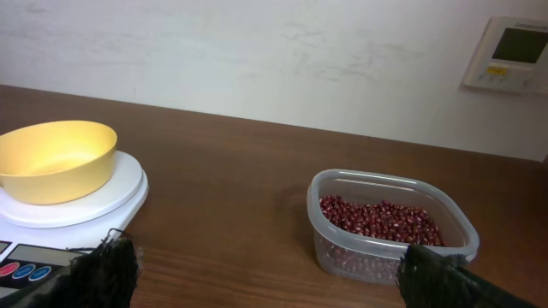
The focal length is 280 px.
Query: How much approach distance remains between the fingertips and the scale at <43, 229> (cm)? Digits only.
Result: 14.2
Query: from the fingertips, is the bowl at <356, 257> under 27 cm away
Result: Yes
Query: distance left right from fingers to the scale at <43, 229> (cm)? Digits only. Positive means right.
Result: -22.6
Query: Forward distance along the approach axis, fingertips to the yellow scoop at <56, 153> (cm)? Digits only.
Result: 23.5
